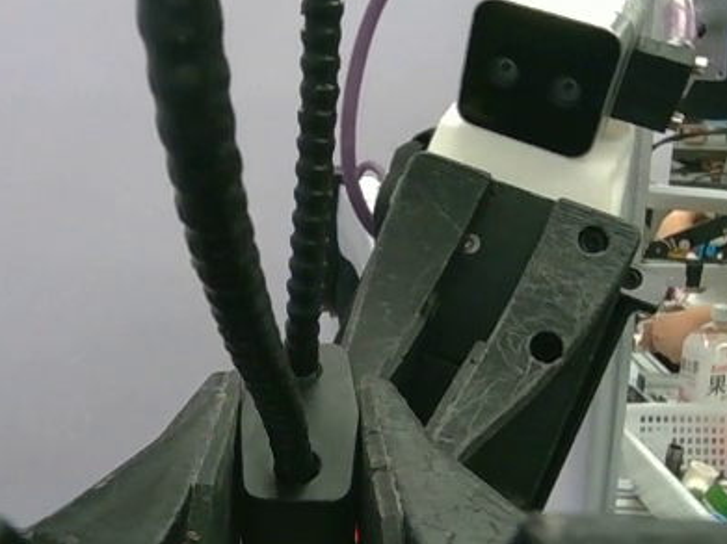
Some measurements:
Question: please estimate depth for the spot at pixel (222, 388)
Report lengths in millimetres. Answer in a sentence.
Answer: The camera is 132 millimeters from the spot at pixel (222, 388).

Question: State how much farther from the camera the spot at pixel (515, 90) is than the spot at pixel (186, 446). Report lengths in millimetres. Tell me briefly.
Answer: 123 millimeters.

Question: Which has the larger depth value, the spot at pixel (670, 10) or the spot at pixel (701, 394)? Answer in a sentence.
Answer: That would be the spot at pixel (701, 394).

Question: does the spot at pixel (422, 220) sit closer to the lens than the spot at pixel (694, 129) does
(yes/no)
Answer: yes

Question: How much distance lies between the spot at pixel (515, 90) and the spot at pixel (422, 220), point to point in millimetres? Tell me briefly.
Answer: Approximately 49 millimeters.

